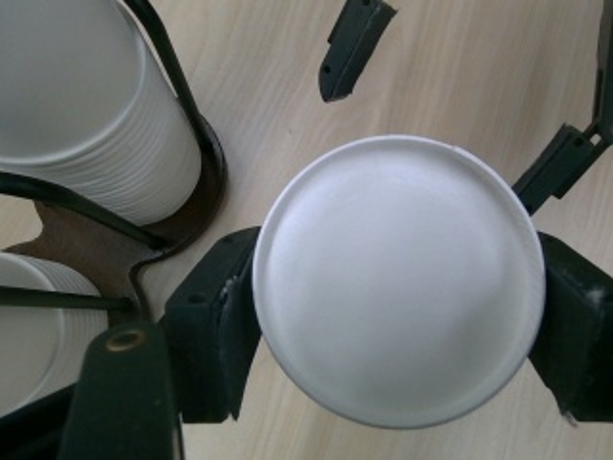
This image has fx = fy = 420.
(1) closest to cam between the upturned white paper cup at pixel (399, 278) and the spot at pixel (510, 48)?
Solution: the upturned white paper cup at pixel (399, 278)
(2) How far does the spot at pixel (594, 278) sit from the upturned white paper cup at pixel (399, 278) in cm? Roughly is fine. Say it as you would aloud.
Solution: four centimetres
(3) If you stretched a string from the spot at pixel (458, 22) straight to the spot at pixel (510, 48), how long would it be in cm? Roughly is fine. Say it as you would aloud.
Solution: four centimetres
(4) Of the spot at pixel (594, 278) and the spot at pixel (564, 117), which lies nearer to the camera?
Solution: the spot at pixel (594, 278)
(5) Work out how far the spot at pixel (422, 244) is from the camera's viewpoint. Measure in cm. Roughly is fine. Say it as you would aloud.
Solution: eight centimetres
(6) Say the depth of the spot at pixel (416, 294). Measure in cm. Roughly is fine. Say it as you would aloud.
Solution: eight centimetres
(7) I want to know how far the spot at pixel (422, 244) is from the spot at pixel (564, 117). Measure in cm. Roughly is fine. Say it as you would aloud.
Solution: twenty-seven centimetres
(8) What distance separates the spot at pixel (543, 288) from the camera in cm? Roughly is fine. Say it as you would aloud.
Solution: eight centimetres
